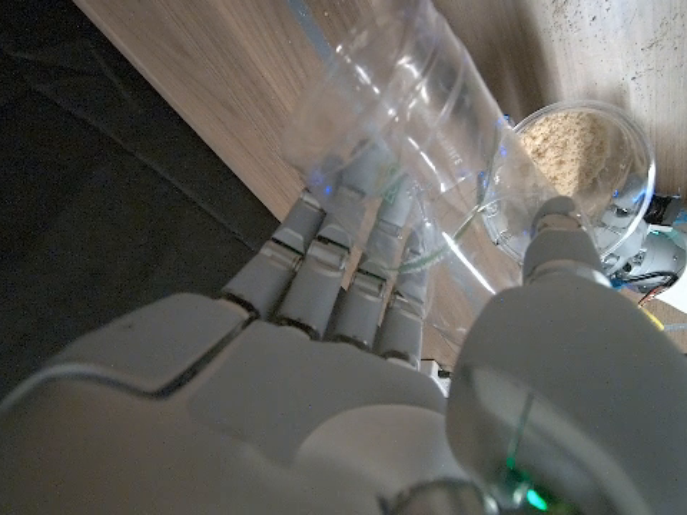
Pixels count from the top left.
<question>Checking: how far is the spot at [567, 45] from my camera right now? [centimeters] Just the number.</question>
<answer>29.7</answer>
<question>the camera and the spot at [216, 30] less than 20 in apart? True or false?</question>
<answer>True</answer>
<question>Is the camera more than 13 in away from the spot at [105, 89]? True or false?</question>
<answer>True</answer>
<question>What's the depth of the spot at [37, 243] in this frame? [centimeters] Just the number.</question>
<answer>39.2</answer>
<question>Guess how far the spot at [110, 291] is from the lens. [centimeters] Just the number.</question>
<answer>42.6</answer>
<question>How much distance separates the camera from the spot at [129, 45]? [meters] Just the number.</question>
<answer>0.465</answer>
